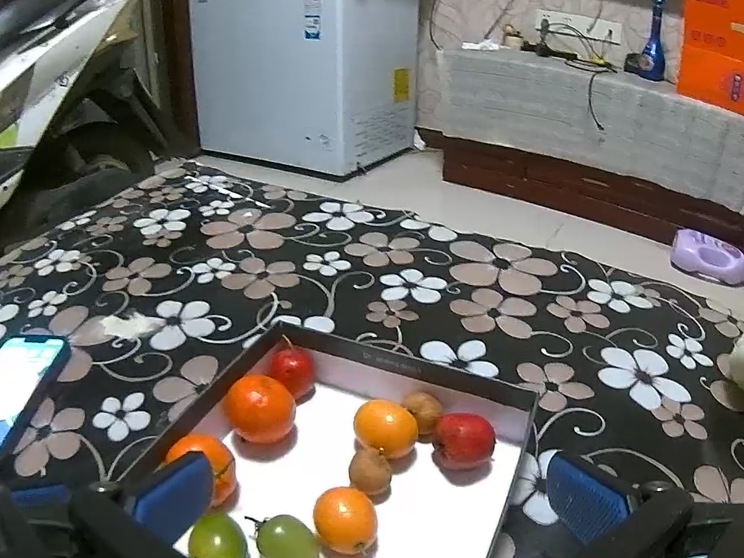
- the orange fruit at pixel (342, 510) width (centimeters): 2.9
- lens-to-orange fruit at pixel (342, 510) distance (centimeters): 23.7
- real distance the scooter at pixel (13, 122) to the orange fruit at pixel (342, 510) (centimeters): 108.4
